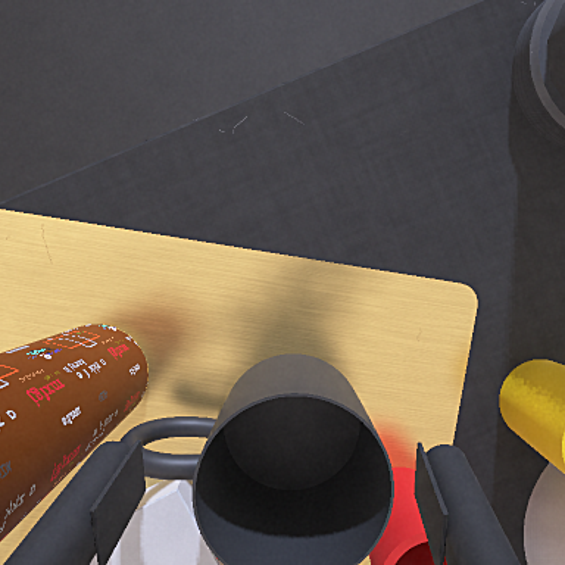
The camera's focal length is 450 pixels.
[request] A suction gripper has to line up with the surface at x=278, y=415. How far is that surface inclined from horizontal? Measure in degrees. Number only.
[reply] 0
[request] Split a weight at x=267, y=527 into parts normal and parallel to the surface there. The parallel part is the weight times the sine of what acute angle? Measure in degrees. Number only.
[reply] 89
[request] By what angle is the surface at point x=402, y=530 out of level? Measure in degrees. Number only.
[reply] 90
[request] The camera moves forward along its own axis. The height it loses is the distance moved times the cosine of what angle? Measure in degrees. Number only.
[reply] 3
